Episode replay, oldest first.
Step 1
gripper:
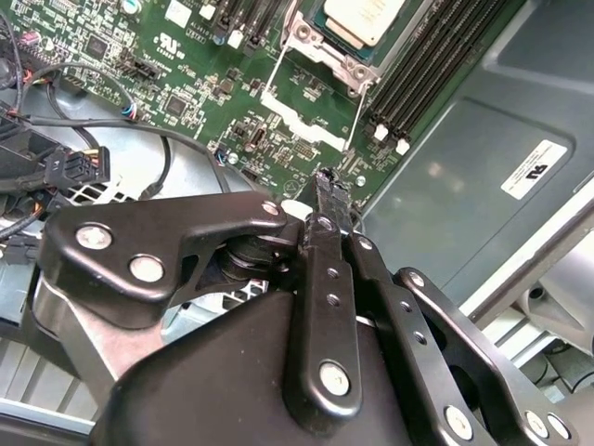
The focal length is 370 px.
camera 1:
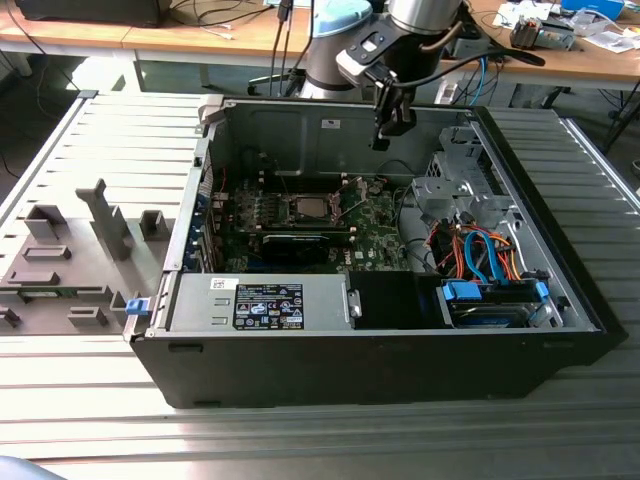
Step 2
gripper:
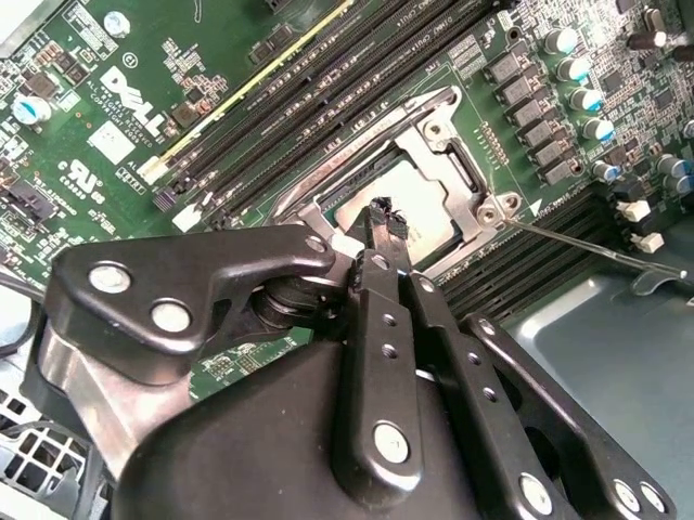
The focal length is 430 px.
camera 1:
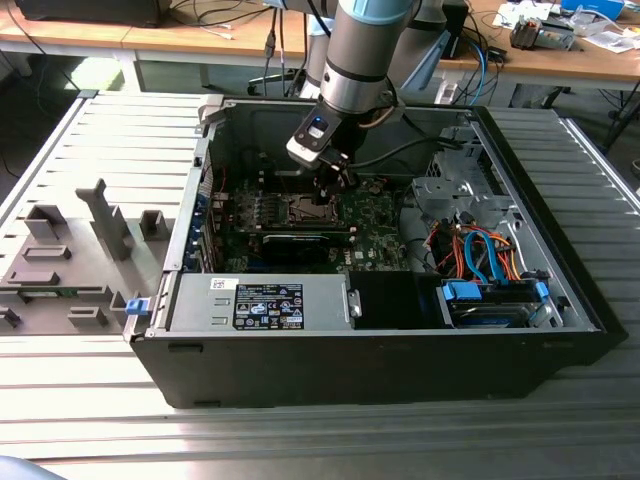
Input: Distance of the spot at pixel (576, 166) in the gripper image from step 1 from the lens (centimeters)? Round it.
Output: 16cm
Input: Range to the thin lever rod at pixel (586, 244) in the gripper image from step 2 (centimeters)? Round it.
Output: 20cm
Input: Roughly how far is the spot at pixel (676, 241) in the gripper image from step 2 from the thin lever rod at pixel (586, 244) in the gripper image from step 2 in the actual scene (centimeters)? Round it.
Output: 5cm
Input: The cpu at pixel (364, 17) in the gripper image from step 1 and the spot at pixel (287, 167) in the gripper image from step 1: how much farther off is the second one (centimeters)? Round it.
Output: 5cm
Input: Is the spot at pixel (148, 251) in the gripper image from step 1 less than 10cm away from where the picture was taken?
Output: Yep
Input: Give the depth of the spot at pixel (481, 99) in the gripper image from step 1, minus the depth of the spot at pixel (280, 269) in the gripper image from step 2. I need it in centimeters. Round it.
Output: 14cm
